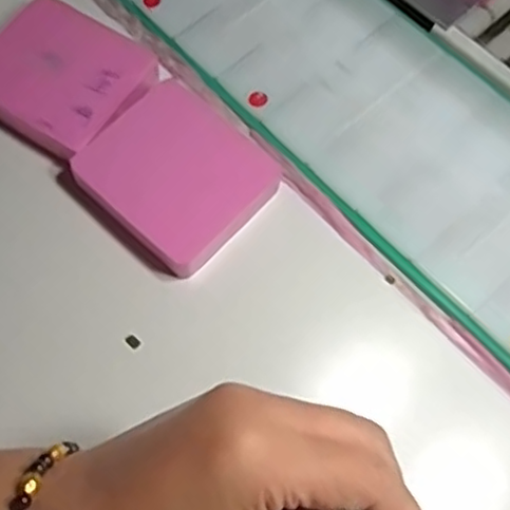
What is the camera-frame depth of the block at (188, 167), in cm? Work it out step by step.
Opposite edges: (115, 118), (236, 232)
Physical size parallel to the image plane ≈ 9.1 cm
Size in the image = √((236 - 115)² + (232 - 118)²) = 166 px
Focal length ≈ 690 px
Depth = focal length × physical size / size in the image = 690 × 9.1 / 166 = 37.8 cm
